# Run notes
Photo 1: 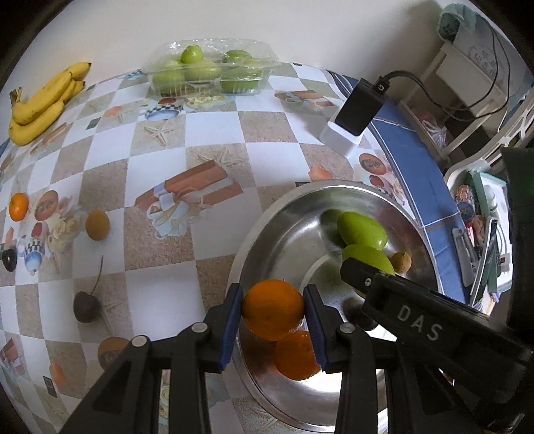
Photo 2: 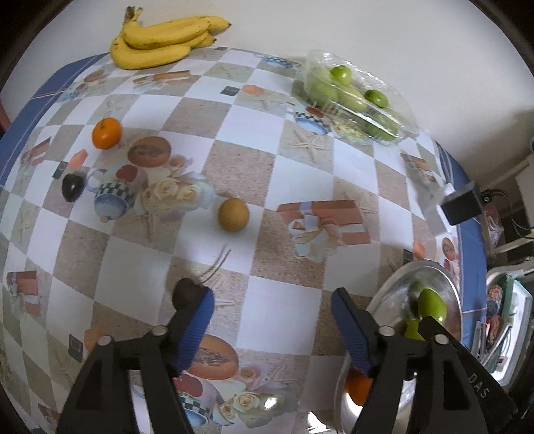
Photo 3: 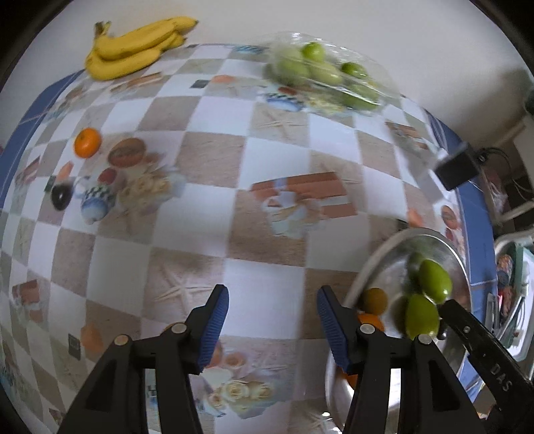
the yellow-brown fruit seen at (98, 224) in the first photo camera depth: 130 mm
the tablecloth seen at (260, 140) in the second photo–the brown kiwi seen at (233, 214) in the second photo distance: 101 mm
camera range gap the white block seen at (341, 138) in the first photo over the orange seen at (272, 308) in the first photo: 127 mm
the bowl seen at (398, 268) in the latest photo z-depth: 186 mm
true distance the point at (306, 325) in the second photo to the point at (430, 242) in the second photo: 225 mm
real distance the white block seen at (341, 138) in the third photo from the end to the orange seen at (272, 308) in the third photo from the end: 221 mm
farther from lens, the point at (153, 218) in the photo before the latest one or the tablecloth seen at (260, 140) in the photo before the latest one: the tablecloth seen at (260, 140) in the photo before the latest one
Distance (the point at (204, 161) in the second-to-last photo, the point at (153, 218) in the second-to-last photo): 72 mm
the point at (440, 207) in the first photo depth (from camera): 279 mm
